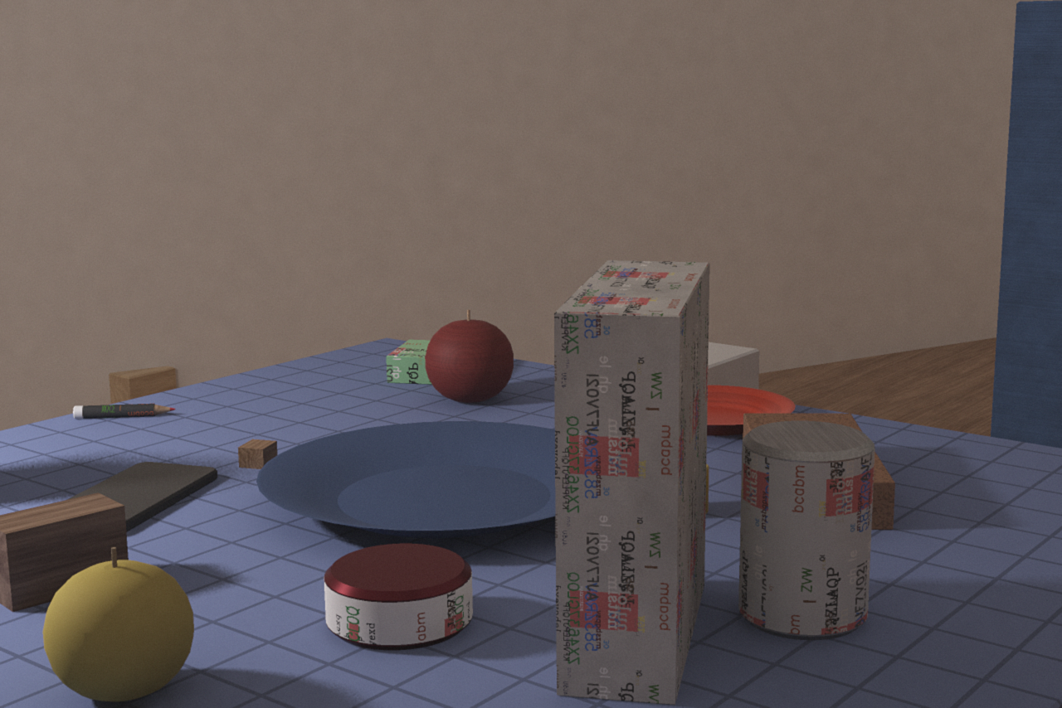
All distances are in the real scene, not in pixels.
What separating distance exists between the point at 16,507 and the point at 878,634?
62.2 centimetres

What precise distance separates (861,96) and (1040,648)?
12.571 ft

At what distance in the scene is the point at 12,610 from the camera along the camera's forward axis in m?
0.87

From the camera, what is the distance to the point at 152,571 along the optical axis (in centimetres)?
75.1

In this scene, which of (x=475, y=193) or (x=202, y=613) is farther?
(x=475, y=193)

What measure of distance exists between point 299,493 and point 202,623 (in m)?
0.21

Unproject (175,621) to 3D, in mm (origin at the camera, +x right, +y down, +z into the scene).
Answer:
(-180, 136, 740)

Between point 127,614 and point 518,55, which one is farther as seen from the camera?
point 518,55

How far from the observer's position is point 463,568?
83.7 cm

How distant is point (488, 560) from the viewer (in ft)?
3.11

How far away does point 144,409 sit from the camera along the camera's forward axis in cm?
130.9

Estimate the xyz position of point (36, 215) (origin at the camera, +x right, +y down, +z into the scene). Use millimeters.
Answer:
(-1124, -316, 3316)

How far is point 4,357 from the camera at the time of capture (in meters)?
3.34

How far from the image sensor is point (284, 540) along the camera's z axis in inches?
39.00

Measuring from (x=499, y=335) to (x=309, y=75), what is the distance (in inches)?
94.14

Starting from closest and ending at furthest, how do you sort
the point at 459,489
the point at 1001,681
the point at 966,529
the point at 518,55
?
the point at 1001,681 < the point at 966,529 < the point at 459,489 < the point at 518,55

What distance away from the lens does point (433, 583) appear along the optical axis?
81.5cm
